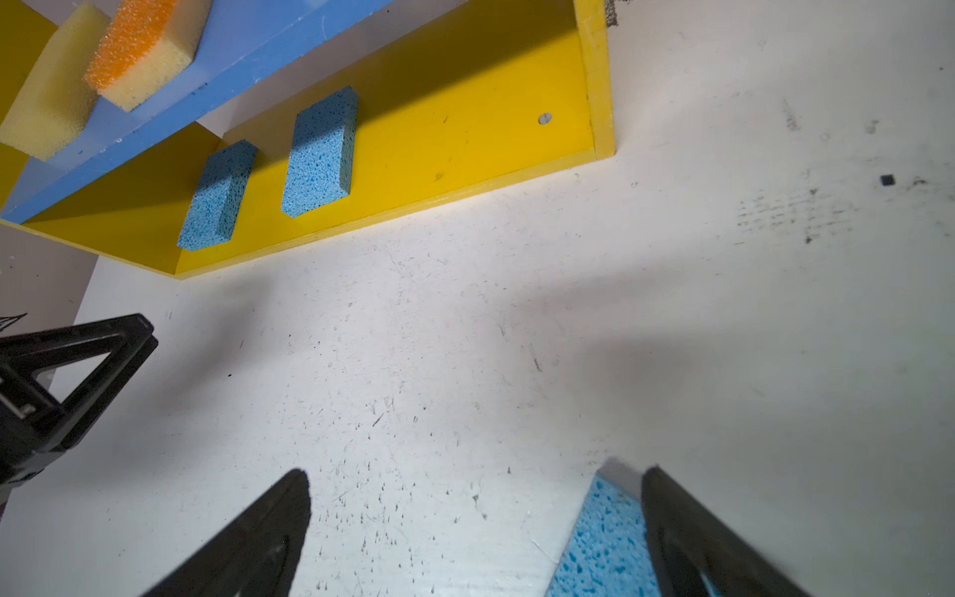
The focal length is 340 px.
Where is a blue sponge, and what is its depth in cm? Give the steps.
Position in the image: (323, 142)
Opposite edges: (314, 209), (331, 95)
Size in pixels = √((331 - 314)² + (209 - 95)²) = 115 px
Actual size ≈ 11.9 cm
Distance = focal length · actual size / size in pixels = 340 · 11.9 / 115 = 35.2 cm
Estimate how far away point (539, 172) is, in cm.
24.1
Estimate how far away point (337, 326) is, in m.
0.285
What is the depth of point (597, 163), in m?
0.228
